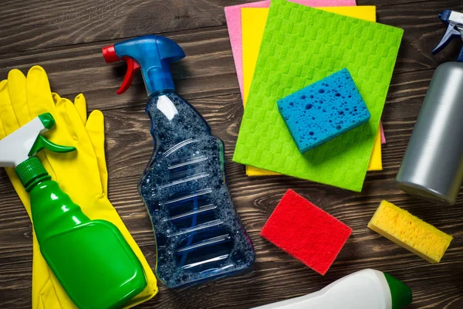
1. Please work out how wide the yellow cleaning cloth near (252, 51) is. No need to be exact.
7 inches
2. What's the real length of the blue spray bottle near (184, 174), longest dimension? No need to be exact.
11 inches
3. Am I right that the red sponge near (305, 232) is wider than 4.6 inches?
no
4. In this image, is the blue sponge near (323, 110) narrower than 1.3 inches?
no
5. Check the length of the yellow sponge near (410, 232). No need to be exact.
3 inches
